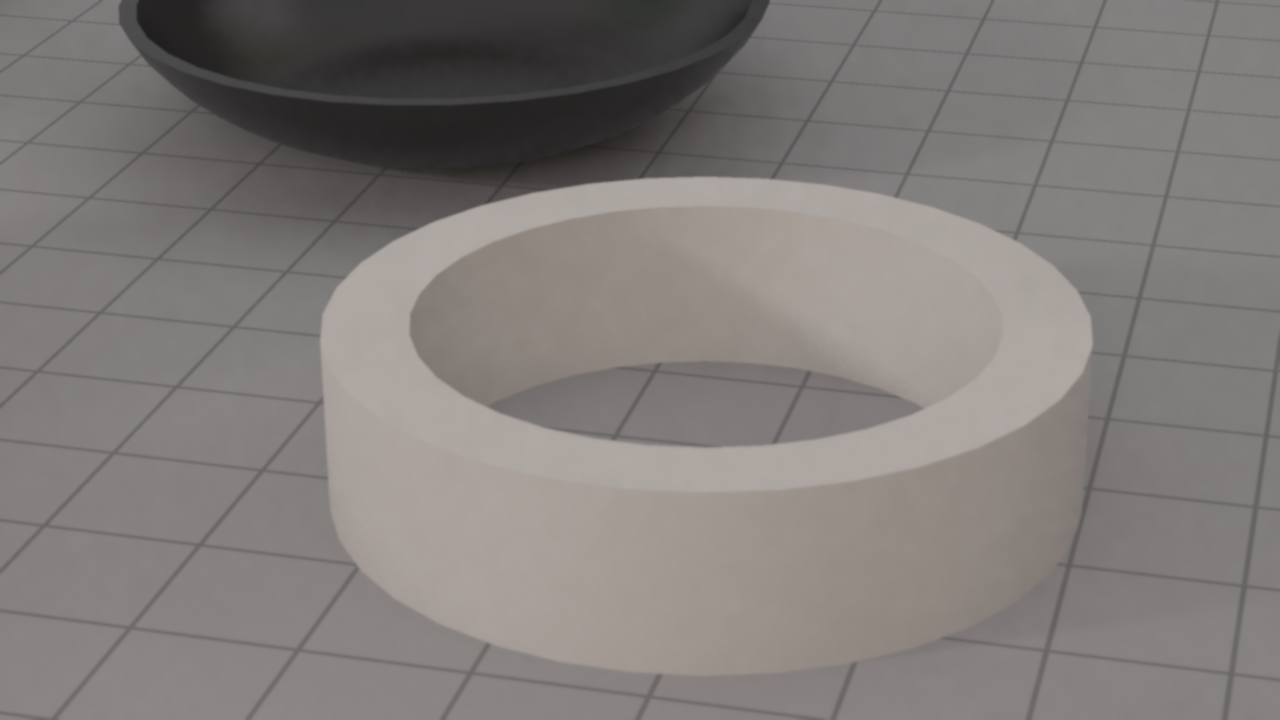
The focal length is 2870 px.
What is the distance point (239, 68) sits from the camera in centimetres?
51.0

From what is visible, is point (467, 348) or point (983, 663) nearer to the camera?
point (983, 663)

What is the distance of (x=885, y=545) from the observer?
1.087 feet

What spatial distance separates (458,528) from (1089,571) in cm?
8.0

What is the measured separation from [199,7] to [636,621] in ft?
0.724

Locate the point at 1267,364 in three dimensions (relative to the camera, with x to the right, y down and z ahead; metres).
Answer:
(0.090, 0.001, 0.411)

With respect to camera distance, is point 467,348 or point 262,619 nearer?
point 262,619

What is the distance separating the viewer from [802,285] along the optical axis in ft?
1.327

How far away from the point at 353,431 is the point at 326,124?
0.116 meters

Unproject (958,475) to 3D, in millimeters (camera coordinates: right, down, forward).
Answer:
(37, 13, 333)

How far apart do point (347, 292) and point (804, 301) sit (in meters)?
0.068

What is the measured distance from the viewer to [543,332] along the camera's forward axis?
1.322 ft

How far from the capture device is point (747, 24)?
48.2 cm

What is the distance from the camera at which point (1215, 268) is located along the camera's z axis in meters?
0.443

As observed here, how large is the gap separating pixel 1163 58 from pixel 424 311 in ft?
0.676

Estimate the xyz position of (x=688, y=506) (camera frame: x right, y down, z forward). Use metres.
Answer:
(0.005, 0.017, 0.324)

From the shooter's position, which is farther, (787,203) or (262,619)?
(787,203)

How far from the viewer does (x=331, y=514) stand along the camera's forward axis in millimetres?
370

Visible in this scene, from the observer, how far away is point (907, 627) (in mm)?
337

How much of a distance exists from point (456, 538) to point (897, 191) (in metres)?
0.157

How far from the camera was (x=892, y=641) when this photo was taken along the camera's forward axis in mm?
337
